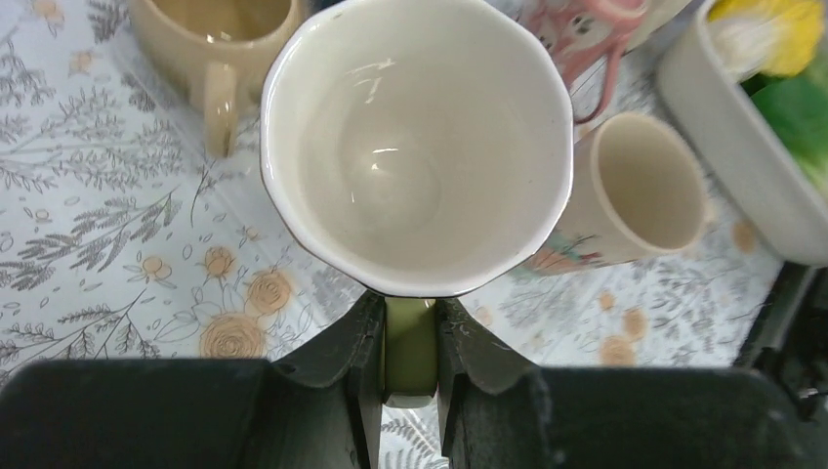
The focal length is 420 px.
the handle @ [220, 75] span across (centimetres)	1.7
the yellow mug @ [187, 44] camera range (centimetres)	22.4
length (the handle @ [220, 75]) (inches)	2.0
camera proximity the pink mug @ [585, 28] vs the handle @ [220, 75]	handle
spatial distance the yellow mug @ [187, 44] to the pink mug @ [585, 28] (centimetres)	29.0
